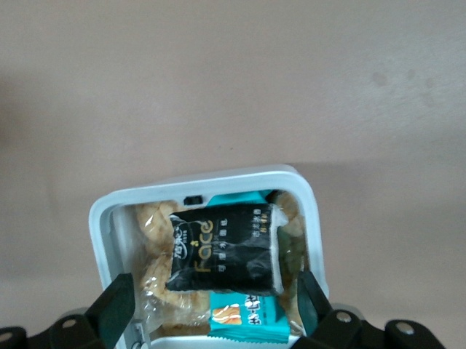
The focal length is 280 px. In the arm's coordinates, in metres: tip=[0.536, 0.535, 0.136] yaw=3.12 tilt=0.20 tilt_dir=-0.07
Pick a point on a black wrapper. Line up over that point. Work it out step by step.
Black wrapper: at (225, 247)
Going straight down, the gripper lands at: (218, 273)
Gap right in the picture ≈ 0.004 m
Gap up in the picture ≈ 0.016 m
Picture right, in the arm's axes = (cos(yaw), sin(yaw)) = (cos(3.12), sin(3.12)) = (-1.000, 0.022)
Picture up, in the arm's axes = (-sin(yaw), cos(yaw)) = (-0.022, -1.000)
Move = gap right × picture right + gap up × picture up = 0.004 × (-1.000, 0.022) + 0.016 × (-0.022, -1.000) = (-0.004, -0.016) m
Goal = tip + move = (0.536, 0.535) + (-0.004, -0.016) = (0.532, 0.519) m
Distance to move = √((-0.004)² + (-0.016)²) = 0.016 m
Lined up before the move (within 0.02 m)? 0.016 < 0.02, so yes
